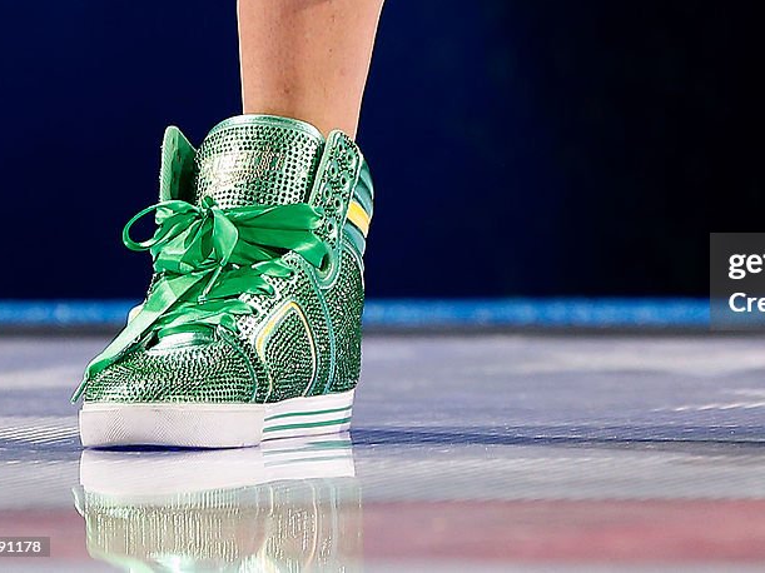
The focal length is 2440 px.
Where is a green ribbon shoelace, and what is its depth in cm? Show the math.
Position in the image: (212, 265)
Endpoints: (73, 394), (312, 207)
Span in the image = √((312 − 73)² + (394 − 207)²) = 303 px
True span ≈ 17.4 cm
Distance = focal length × true span / span in the image = 2440 × 17.4 / 303 = 140.1 cm
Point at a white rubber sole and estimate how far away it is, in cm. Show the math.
Position in the image: (213, 422)
Endpoints: (80, 429), (352, 414)
Span in the image = √((352 − 80)² + (429 − 414)²) = 272 px
True span ≈ 14.7 cm
Distance = focal length × true span / span in the image = 2440 × 14.7 / 272 = 131.9 cm
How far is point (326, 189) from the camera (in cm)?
144.8
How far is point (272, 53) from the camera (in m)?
1.51
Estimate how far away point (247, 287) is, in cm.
139.1
